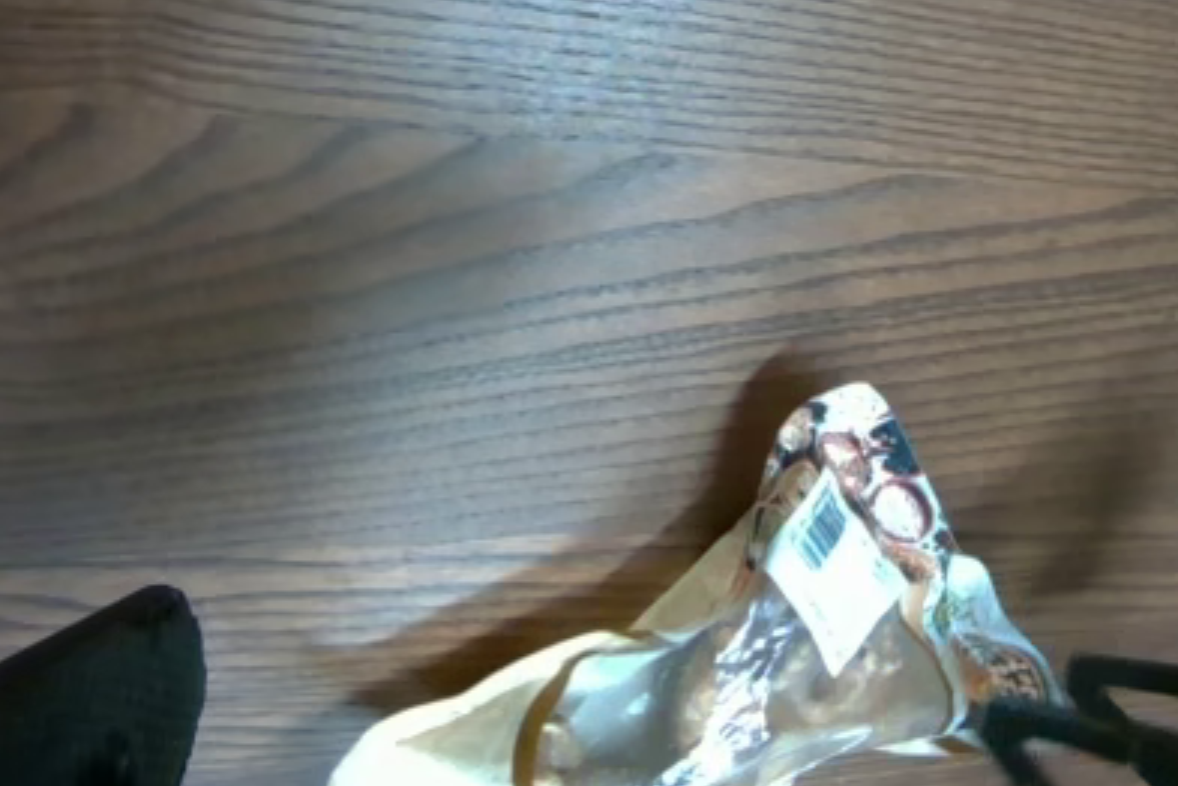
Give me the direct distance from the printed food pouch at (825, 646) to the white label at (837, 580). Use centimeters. Roughly 2.0 centimeters.
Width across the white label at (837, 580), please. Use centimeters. Roughly 3.0 centimeters.
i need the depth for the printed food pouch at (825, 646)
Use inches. Roughly 11.3 inches.
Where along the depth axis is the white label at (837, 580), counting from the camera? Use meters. Roughly 0.287 meters.
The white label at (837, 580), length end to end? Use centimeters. Roughly 4.2 centimeters.
